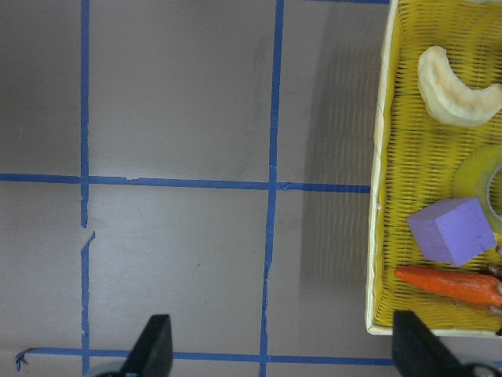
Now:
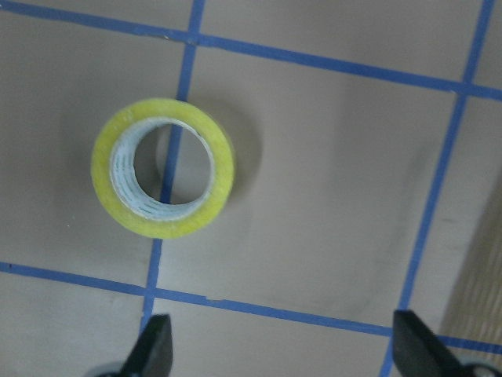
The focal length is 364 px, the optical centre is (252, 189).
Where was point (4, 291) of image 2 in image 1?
out of view
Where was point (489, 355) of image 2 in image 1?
[347, 195]
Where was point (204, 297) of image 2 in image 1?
[125, 178]
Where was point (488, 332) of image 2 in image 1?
[341, 176]
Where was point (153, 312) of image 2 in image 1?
[89, 195]
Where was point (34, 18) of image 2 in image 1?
out of view
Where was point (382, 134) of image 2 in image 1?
[232, 37]
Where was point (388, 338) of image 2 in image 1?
[267, 190]
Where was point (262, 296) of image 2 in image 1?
[167, 171]
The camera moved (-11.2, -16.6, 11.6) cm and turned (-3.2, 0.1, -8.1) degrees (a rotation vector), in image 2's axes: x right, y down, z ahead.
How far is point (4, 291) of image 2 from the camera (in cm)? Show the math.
Match in image 1: out of view, so can't triangulate
Depth by eye ~ 35.0 cm
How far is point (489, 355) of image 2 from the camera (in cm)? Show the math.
Match in image 1: (347, 195)
Lens distortion: small
With the camera's turn undone = (347, 195) rotated by (3.2, -0.1, 8.1) degrees = (346, 188)
Parallax in y = 188 - 355 = -167 px
Pixels from centre = 188 - 189 = -1 px
Depth = (focal length * move down - pixels from centre * move ahead) / parallax = (364 * (-16.6) - (-1) * 11.6) / (-167) = (-6042.4 - (-11.6)) / (-167) = -6030.8 / (-167) = 36.1 cm
